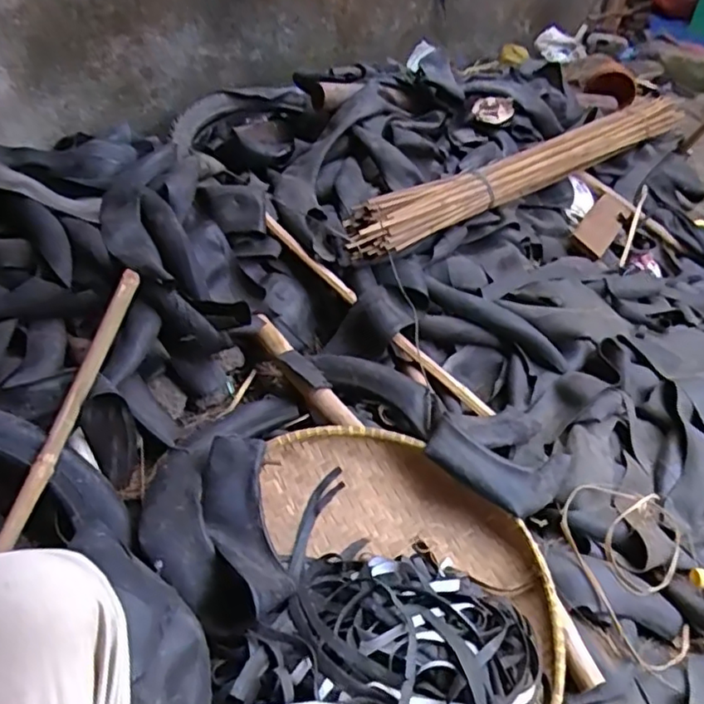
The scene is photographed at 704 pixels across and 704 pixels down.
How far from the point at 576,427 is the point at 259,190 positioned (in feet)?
2.60

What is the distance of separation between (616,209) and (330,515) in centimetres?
116.5

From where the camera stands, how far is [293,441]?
98.9 centimetres

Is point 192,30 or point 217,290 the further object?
point 192,30

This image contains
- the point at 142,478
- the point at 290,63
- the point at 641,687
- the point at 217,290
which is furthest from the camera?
the point at 290,63

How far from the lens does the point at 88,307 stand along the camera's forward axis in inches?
40.60

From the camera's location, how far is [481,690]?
725 millimetres

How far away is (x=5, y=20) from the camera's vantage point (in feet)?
3.73

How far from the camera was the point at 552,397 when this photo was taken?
1.21 m

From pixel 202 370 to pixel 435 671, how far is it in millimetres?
610

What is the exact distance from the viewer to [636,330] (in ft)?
4.43

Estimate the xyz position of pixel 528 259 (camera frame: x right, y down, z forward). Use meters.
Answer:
(0.419, -0.220, 1.474)

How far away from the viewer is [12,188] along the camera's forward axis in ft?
3.57

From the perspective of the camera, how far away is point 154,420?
1.02m

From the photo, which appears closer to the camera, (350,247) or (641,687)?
(641,687)

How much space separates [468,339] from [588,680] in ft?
2.07

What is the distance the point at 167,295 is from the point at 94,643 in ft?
2.43

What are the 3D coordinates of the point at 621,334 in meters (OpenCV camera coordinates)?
(0.572, -0.038, 1.319)

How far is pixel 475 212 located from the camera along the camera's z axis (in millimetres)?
1392

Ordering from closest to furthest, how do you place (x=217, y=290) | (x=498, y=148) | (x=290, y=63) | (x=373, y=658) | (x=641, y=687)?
(x=373, y=658), (x=641, y=687), (x=217, y=290), (x=498, y=148), (x=290, y=63)

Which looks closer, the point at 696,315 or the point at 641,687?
the point at 641,687

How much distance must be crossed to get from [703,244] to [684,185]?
189 millimetres

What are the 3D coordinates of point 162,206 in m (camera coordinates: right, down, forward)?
(-0.362, -0.278, 1.184)
